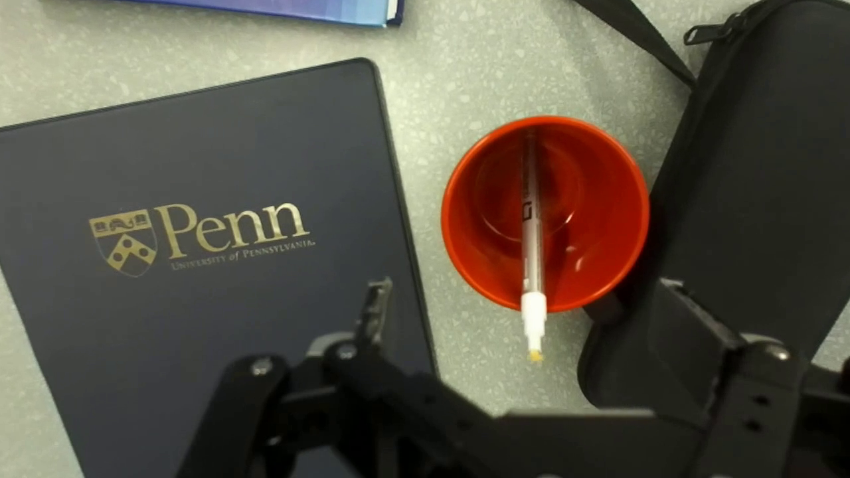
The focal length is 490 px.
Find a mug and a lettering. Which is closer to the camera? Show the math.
Mug: at (614, 216), depth ~ 23.3 cm
Lettering: at (234, 227), depth ~ 30.5 cm
Compare the depths: 23.3 < 30.5
Answer: mug
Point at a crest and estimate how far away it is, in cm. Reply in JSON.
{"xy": [124, 242], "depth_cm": 30.7}
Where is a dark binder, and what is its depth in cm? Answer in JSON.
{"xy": [209, 292], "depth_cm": 31.5}
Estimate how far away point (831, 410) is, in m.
0.111
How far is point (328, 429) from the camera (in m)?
0.116
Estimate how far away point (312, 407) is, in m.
0.112
